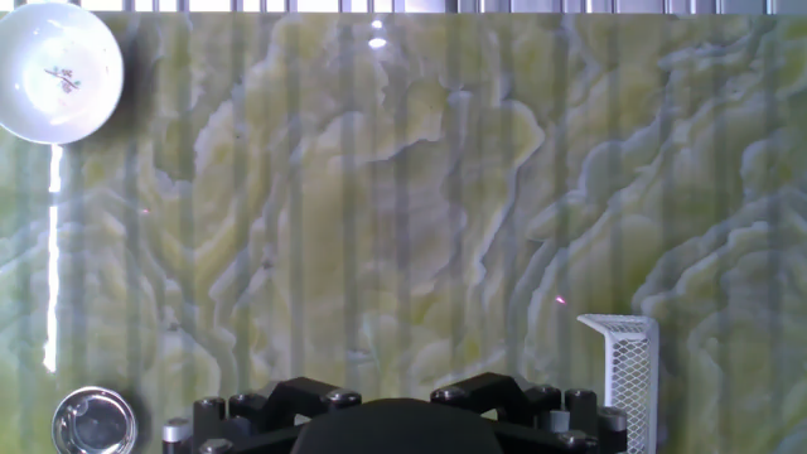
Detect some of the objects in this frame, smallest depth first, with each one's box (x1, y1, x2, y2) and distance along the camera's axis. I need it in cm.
white mesh metal basket: [578, 314, 659, 454]; 36.6 cm
white bowl: [0, 3, 124, 144]; 41.7 cm

